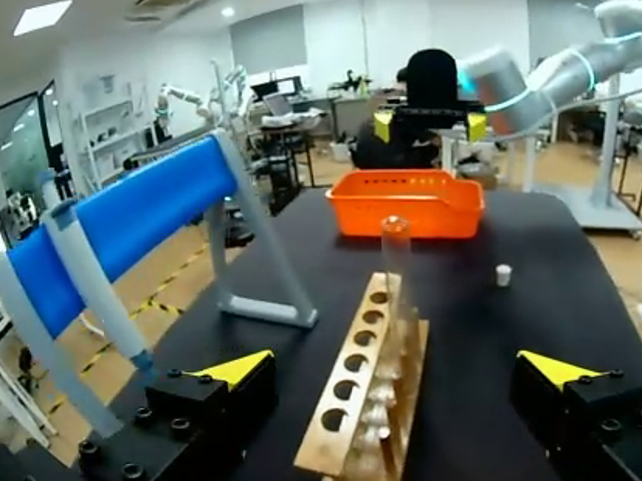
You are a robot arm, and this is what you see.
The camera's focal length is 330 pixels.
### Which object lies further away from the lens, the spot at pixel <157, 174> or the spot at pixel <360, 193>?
spot at pixel <360, 193>

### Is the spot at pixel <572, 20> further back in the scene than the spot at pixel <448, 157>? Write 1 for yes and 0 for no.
1

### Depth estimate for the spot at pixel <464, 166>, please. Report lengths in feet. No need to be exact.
8

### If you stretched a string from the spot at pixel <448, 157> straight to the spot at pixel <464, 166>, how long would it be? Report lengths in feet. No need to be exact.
2

